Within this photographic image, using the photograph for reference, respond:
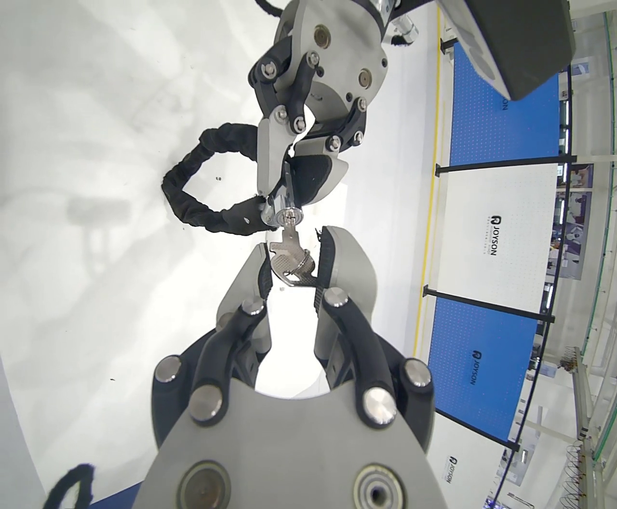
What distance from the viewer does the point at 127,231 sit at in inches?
12.94

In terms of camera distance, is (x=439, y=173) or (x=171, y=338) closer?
(x=171, y=338)

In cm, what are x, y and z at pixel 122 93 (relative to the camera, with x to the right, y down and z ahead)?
(-25.1, -20.5, 30.5)

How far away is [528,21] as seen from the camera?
76 mm

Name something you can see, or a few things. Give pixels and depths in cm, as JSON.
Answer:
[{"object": "keyhole", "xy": [288, 217], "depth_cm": 15.5}, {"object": "key", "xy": [288, 260], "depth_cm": 11.8}]

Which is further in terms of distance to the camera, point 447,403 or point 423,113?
point 447,403

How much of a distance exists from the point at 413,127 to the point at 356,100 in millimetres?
2410

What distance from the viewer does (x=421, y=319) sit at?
2.880m

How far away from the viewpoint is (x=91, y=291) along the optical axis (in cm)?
30.6

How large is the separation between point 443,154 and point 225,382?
3.406m

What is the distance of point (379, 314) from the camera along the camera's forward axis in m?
2.085

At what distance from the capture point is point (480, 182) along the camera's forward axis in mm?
2560

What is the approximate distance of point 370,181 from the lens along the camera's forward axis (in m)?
1.744

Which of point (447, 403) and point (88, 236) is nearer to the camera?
point (88, 236)

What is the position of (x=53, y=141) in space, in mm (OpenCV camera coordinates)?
(-310, -123, 263)

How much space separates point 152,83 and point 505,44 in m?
0.419

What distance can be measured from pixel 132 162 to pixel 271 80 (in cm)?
29.6

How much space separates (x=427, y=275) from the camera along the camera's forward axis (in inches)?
114.88
